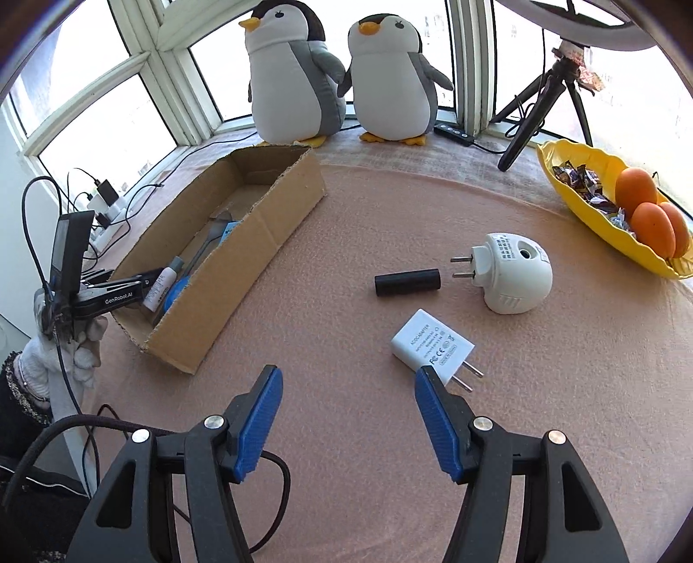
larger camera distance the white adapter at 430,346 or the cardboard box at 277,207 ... The cardboard box.
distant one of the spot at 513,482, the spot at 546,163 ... The spot at 546,163.
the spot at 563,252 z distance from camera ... 20.1 cm.
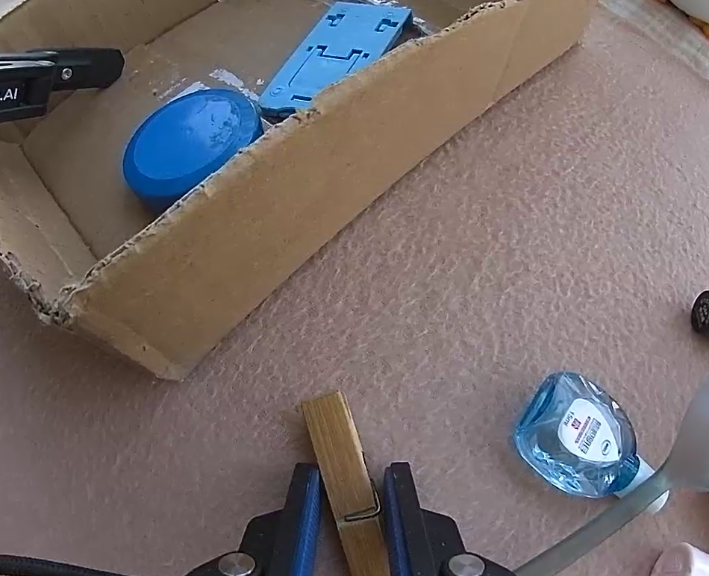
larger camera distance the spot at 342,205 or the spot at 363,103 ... The spot at 342,205.
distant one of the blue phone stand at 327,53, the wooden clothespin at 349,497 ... The blue phone stand.
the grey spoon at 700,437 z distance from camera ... 10.6 cm.
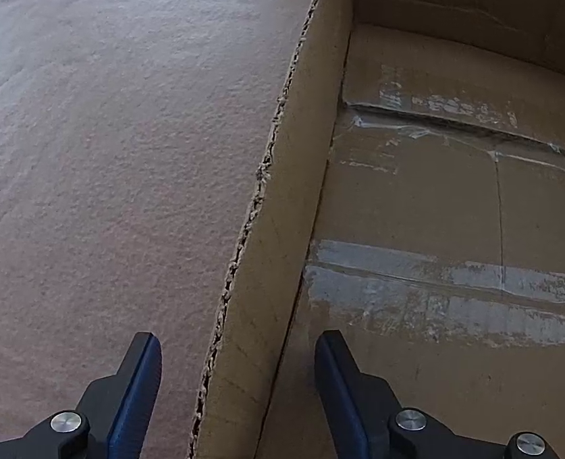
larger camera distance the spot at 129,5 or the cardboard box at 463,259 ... The spot at 129,5.
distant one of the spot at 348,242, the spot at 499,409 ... The spot at 348,242.
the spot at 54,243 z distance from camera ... 15.8 cm.
